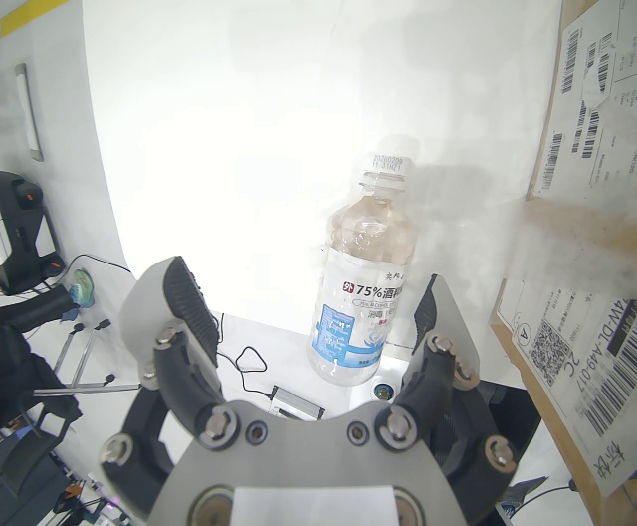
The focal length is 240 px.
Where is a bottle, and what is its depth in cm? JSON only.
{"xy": [372, 238], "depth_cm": 15.4}
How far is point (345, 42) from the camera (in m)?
0.161
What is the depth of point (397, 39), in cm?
15.1
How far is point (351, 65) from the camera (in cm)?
16.5
